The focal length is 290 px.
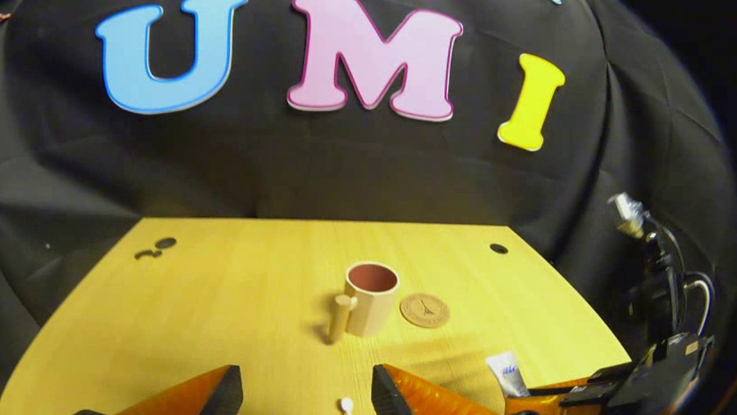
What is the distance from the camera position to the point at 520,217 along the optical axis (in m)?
0.845

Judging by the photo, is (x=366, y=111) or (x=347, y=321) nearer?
(x=347, y=321)

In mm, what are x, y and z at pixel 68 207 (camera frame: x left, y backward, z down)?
(702, -406, -38)

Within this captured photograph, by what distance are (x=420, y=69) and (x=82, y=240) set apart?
3.038 feet

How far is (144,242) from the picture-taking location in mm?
504

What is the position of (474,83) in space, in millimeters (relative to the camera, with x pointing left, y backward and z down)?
(-258, -584, -331)

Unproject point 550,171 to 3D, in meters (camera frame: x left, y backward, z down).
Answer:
(-0.580, -0.771, -0.148)

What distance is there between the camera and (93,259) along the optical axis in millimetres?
469

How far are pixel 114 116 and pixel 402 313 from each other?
739 millimetres

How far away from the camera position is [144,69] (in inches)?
14.89

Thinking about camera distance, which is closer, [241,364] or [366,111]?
[241,364]

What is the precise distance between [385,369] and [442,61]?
0.637 metres

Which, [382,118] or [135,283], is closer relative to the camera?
[135,283]

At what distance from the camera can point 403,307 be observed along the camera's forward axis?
46.2cm

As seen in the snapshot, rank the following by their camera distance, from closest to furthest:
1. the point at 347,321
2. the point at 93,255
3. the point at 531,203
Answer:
the point at 347,321 < the point at 93,255 < the point at 531,203

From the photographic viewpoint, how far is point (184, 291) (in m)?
0.399

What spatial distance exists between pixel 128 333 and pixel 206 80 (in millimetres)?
532

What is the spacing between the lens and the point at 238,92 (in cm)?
49.1

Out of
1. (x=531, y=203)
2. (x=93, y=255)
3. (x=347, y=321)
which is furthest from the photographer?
(x=531, y=203)

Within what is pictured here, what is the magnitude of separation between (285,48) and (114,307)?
62.5cm

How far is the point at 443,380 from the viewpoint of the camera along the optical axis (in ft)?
1.054

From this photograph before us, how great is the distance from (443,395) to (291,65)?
1.950 feet

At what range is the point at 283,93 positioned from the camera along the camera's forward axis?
0.519 meters
